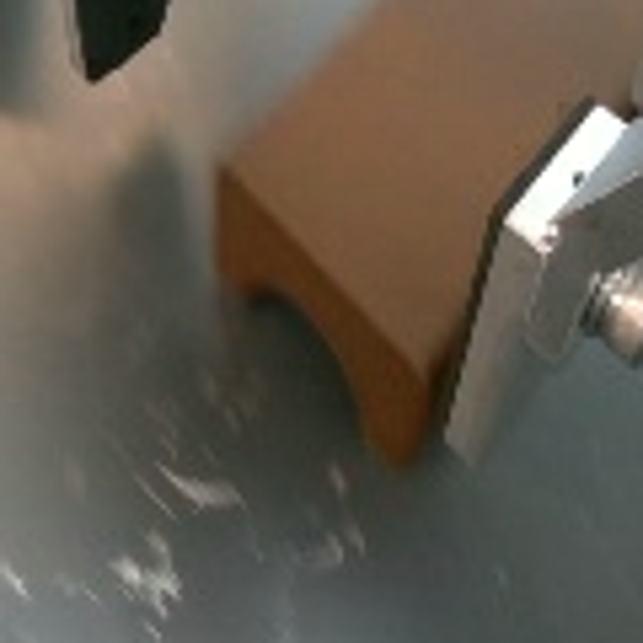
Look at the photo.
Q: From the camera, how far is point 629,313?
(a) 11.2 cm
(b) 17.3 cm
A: (a)
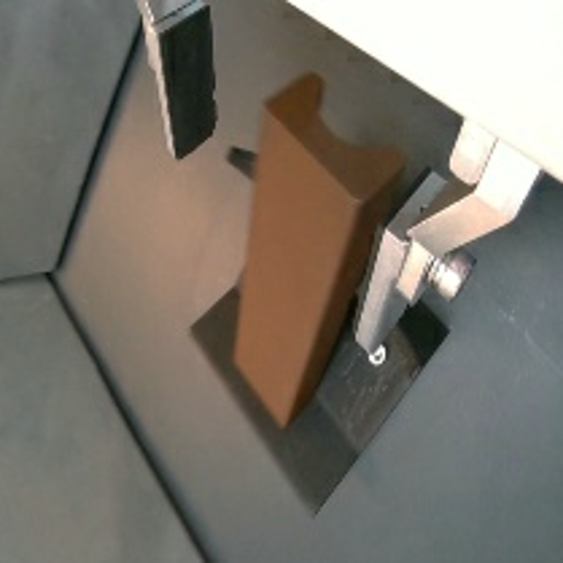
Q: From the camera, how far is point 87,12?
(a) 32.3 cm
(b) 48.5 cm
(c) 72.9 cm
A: (a)
